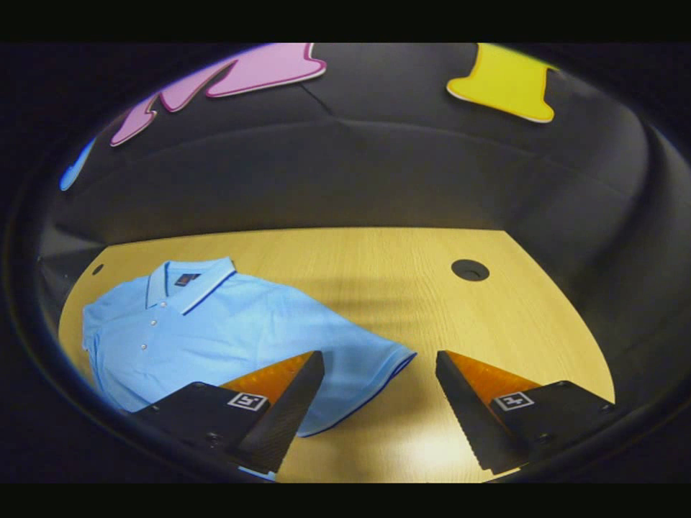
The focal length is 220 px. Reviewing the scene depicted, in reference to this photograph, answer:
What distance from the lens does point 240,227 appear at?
1.300 feet

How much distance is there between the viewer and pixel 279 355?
0.18 metres

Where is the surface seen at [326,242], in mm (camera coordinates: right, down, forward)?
(-31, -30, 344)

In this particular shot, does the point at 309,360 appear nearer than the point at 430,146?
Yes

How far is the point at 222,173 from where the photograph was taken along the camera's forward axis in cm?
28.1

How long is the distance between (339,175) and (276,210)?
0.436 feet

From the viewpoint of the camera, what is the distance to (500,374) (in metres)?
0.08

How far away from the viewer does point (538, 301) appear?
205mm

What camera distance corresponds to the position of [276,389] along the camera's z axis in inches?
3.35

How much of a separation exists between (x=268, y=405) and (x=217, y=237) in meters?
0.42

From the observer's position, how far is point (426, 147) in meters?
0.26

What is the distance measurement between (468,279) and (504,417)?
0.25 m

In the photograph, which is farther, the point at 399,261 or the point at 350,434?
the point at 399,261

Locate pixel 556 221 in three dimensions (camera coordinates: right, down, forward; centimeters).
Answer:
(44.7, -11.1, 28.5)

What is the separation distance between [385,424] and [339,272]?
0.684 ft

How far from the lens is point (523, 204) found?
0.31 meters

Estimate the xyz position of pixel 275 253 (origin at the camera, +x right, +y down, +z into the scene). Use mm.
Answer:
(-110, -11, 327)

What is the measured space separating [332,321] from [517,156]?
40.1 cm

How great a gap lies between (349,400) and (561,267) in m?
0.58

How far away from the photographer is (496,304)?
214 millimetres

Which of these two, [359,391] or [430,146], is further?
[430,146]
